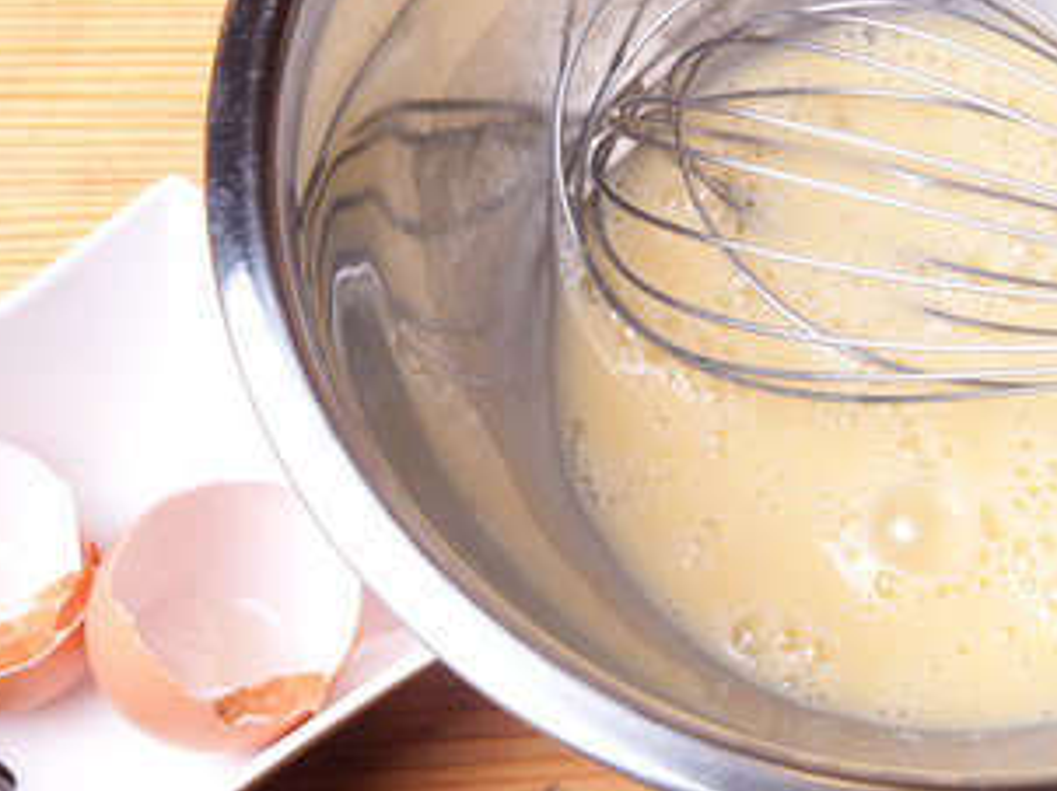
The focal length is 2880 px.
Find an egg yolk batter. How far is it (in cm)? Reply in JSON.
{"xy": [932, 488], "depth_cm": 48.2}
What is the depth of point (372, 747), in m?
0.47
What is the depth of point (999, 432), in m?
0.49
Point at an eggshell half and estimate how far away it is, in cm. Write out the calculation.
Pixel: (222, 617)
Opposite edges: (110, 701), (323, 537)
Apparent span = √((323 − 110)² + (701 − 537)²) = 269 px
Real span ≈ 4.3 cm
Depth = focal length × real span / apparent span = 2880 × 4.3 / 269 = 46.0 cm
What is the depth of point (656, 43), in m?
0.52
